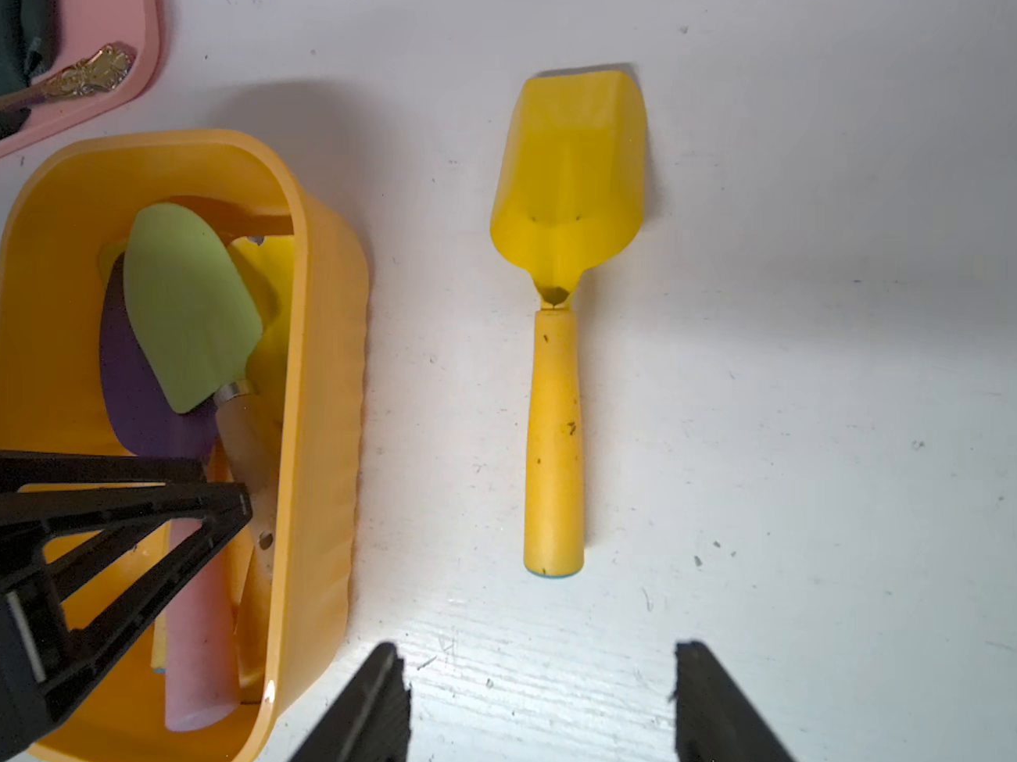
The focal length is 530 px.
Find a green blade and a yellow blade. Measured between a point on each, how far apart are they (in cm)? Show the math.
Green blade: pixel (196, 320), depth ≈ 24.7 cm
Yellow blade: pixel (566, 219), depth ≈ 20.7 cm
Difference across the image ≈ 17.5 cm
Depth difference = 24.7 - 20.7 = 4.0 cm
Straight-line distance = √(difference across the image² + depth difference²) = √(17.5² + 4.0²) = 18.0 cm
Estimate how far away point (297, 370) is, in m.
0.194
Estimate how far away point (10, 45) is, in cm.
32.3
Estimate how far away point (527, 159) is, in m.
0.222
